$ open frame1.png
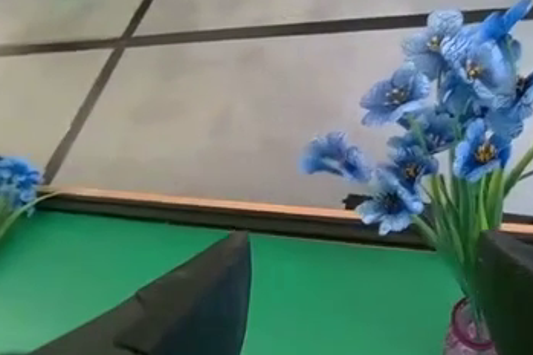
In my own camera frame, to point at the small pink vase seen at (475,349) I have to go down.
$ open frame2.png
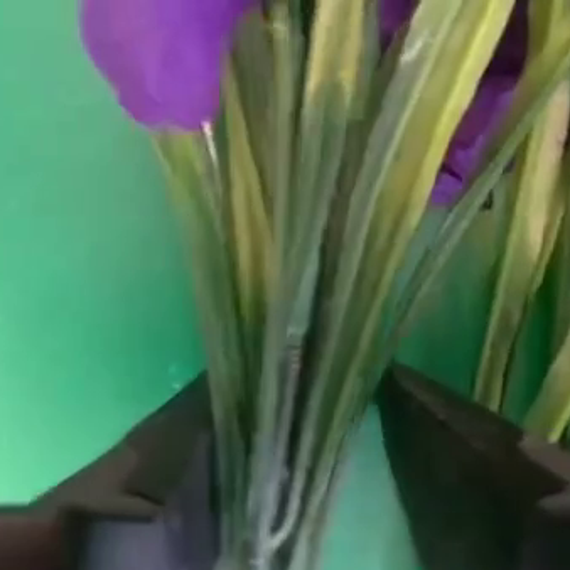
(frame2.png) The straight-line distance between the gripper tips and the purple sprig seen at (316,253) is 33 mm.
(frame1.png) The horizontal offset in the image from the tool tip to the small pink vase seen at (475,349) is 112 mm to the right.
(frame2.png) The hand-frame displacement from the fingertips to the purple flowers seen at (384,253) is 12 mm to the right, 32 mm up and 10 mm back.
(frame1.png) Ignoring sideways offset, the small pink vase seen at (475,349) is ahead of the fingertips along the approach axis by 220 mm.
